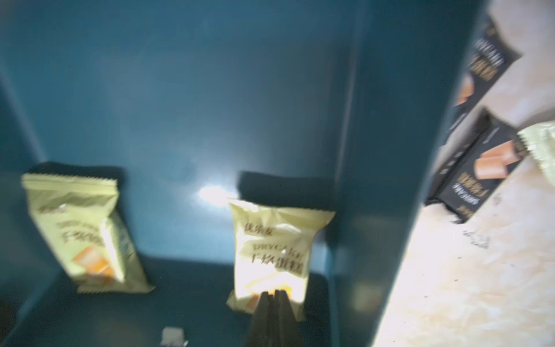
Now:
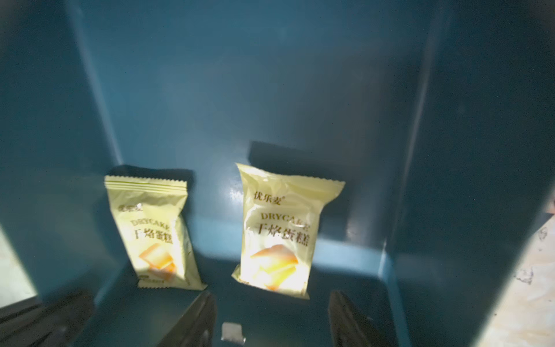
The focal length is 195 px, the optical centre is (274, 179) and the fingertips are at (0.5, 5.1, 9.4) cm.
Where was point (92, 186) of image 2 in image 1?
[7, 186]
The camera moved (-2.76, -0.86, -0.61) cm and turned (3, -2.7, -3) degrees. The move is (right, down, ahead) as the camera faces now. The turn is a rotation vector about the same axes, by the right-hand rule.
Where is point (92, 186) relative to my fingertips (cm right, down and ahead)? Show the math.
In image 1: (7, 186)
Lens distortion: small
Without the rotation = (7, 186) rotated by (-3, 2.7, 3) degrees = (31, 183)
Disparity in x = 31 - 92 = -61 px
Pixels from centre = 31 - 274 = -243 px
Depth = (focal length · move right - pixels from centre · move ahead) / disparity = (195 · (-2.76) - (-243) · (-0.61)) / (-61) = (-538.2 - 148.23) / (-61) = -686.43 / (-61) = 11.3 cm
Right of the camera = (x - centre x) · depth / focal length = (92 - 274) · 11.3 / 195 = -10.5 cm
Down from the camera = (y - centre y) · depth / focal length = (186 - 179) · 11.3 / 195 = 0.4 cm
Offset = (right, down, depth) - fingertips = (-10.5, 0.4, 11.3) - (0.5, 5.1, 9.4) = (-11.0, -4.7, 1.9) cm
Between the fingers? no
